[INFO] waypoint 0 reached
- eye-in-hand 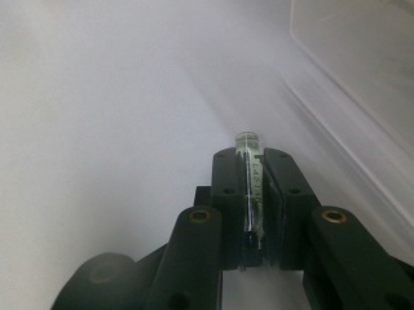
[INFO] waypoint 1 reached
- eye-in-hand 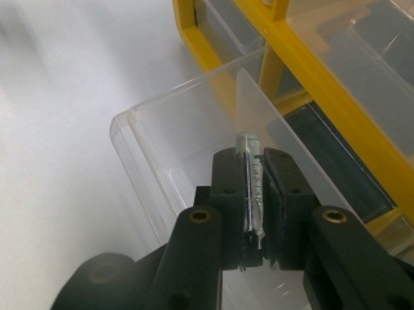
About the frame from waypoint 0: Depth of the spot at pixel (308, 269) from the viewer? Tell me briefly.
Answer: About 0.071 m from the camera.
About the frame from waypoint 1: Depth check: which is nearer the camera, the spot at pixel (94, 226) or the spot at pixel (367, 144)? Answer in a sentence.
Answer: The spot at pixel (367, 144) is in front.
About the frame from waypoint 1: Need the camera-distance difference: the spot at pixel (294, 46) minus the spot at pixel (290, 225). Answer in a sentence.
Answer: The gap is 0.062 m.
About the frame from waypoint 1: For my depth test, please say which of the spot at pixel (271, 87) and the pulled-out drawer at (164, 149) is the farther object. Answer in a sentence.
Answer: I'd go with the pulled-out drawer at (164, 149).
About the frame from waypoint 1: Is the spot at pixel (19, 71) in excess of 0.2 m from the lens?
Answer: Yes.
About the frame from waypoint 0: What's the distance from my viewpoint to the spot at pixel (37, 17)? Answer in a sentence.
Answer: That's 0.194 m.
